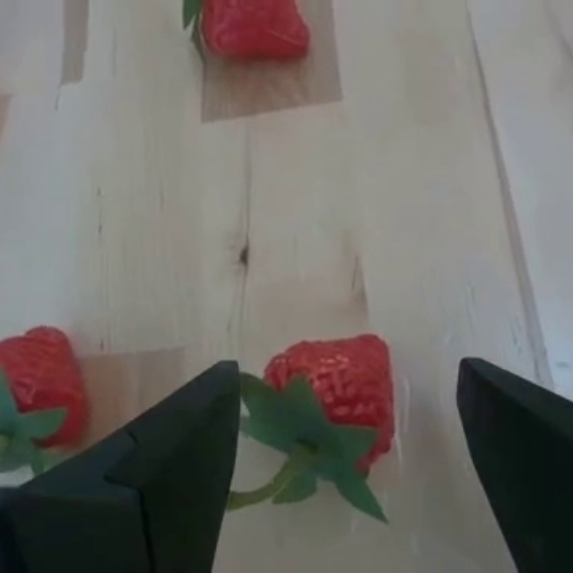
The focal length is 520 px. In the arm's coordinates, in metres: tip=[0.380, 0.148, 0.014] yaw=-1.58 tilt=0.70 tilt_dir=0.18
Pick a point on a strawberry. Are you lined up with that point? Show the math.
Strawberry: at (331, 382)
Going straight down, the gripper lands at: (351, 377)
Error right in the image: about -0.004 m
Error up in the image: about -0.001 m
Image right, in the arm's axes = (cos(yaw), sin(yaw)) = (cos(-1.58), sin(-1.58)) = (-0.009, -1.000)
Image up, in the arm's axes = (-sin(yaw), cos(yaw)) = (1.000, -0.009)
Move = error right * image right + error up * image up = -0.004 * (-0.009, -1.000) + (-0.001) * (1.000, -0.009) = (-0.001, 0.004) m
New position = tip + move = (0.380, 0.148) + (-0.001, 0.004) = (0.379, 0.152) m
Distance to move = sqrt((-0.001)^2 + 0.004^2) = 0.004 m
Lined up (within 0.02 m)? 0.004 < 0.02, so yes
